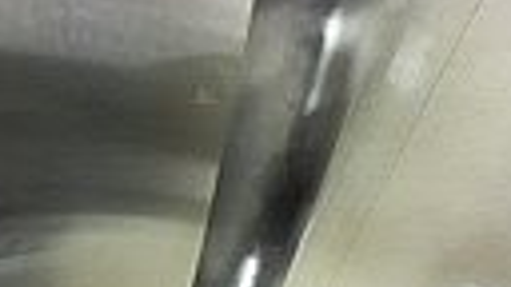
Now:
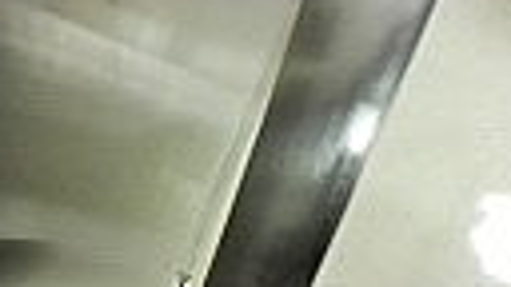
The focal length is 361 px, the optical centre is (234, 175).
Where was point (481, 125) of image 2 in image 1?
out of view
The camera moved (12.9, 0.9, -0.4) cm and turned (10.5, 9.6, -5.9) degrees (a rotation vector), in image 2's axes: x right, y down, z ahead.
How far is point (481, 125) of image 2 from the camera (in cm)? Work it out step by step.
Match in image 1: out of view, so can't triangulate
Estimated depth ≈ 69.6 cm
